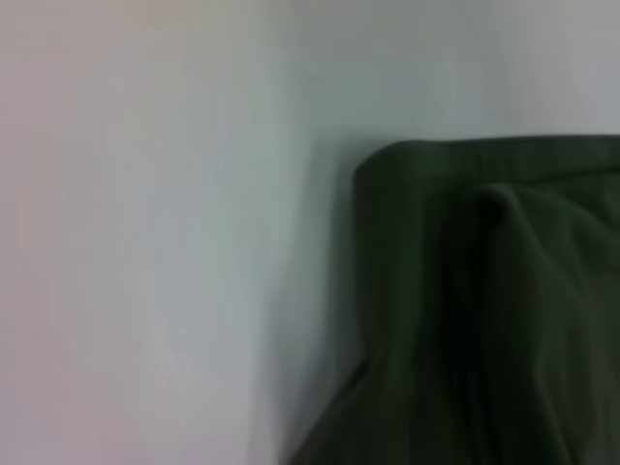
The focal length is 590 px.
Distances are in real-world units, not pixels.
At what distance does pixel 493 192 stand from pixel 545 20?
0.105m

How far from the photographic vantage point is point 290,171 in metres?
0.200

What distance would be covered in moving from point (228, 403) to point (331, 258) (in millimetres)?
59

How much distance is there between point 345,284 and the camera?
20.4 cm

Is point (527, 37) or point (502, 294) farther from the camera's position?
point (527, 37)

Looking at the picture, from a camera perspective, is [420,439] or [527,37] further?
[527,37]

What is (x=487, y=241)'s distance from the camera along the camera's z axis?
207mm

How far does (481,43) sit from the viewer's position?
0.245 metres

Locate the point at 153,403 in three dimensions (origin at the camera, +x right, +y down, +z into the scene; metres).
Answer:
(-0.043, 0.048, 0.172)

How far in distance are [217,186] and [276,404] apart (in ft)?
0.236

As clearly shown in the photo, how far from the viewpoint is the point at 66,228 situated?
0.167 meters

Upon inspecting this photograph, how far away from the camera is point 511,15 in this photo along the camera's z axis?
254mm

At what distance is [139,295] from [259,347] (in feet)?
0.134

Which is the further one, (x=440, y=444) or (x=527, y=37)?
(x=527, y=37)

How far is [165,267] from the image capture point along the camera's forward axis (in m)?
0.178

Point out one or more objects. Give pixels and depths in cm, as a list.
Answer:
- shirt (484, 311): 20.4 cm
- table (145, 232): 17.7 cm

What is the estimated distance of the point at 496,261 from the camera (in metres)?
0.202

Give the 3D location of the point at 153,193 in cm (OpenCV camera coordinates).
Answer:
(-4.5, -1.3, 17.9)
